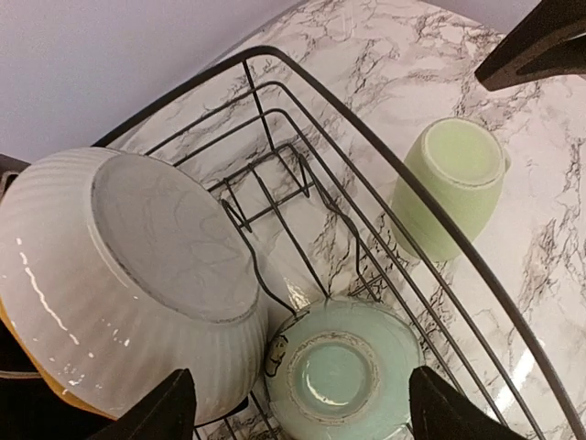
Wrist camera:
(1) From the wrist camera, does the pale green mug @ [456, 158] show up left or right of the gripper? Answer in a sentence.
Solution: The lateral correction needed for the pale green mug @ [456, 158] is to the right.
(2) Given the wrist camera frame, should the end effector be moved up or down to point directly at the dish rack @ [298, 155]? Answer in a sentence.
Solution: To face the dish rack @ [298, 155] head-on, the arm should shift in its camera frame up.
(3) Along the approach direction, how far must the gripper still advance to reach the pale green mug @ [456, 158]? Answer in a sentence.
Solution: Along the tool axis, the pale green mug @ [456, 158] sits beyond the tool tip by 11 cm.
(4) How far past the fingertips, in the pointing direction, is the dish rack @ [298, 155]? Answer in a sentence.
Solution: In the pointing direction, the distance still to close between the jaws and the dish rack @ [298, 155] is 25 cm.
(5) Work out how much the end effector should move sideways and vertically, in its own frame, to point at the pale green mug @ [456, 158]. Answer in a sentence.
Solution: In the end effector's frame, pointing the fingers straight at the pale green mug @ [456, 158] calls for a shift of 9 cm to the right and 6 cm up.
